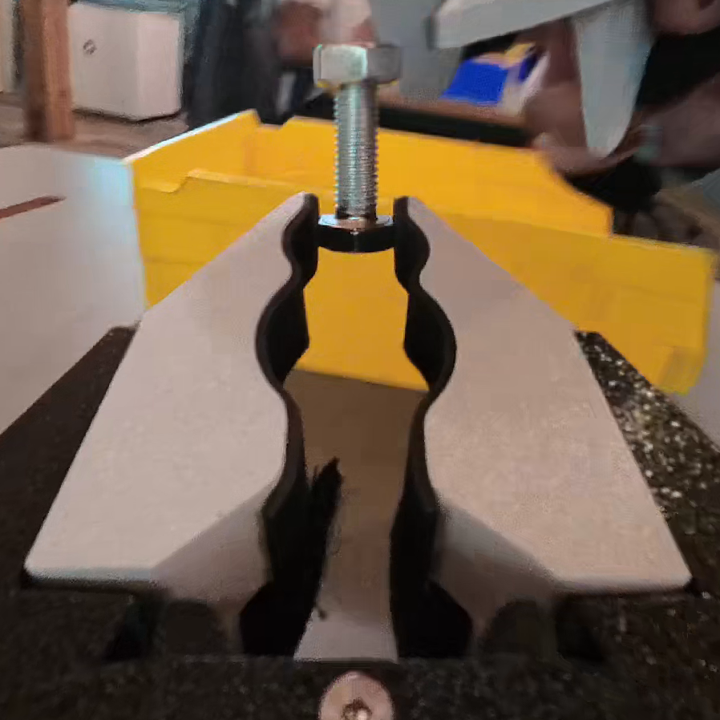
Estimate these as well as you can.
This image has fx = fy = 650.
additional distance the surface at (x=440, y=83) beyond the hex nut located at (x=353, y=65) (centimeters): 6.9
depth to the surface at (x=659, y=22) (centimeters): 14.2
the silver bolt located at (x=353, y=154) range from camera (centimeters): 12.9
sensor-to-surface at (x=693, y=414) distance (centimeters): 37.1
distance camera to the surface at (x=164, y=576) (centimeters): 6.7
